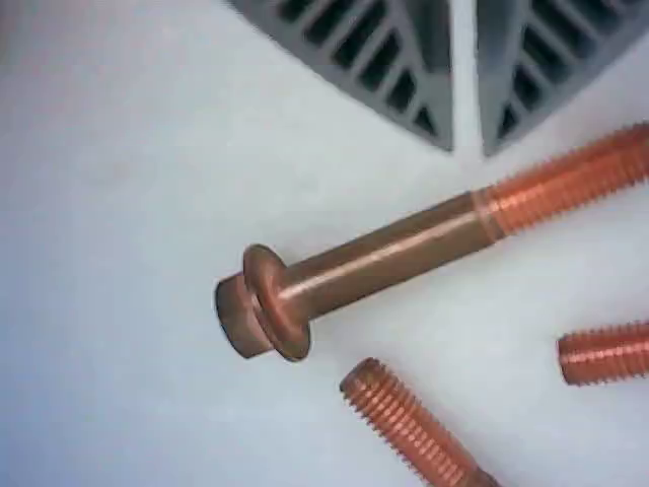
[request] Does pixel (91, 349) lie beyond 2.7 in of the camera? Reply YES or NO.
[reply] YES.
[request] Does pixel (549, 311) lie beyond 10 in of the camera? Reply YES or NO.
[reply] NO.
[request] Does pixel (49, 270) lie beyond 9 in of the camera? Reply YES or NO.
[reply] NO.
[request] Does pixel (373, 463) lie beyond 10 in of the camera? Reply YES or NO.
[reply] NO.
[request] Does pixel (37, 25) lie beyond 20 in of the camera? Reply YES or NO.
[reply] NO.
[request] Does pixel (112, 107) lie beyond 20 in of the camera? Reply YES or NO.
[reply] NO.
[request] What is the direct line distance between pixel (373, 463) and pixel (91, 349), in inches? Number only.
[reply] 4.2
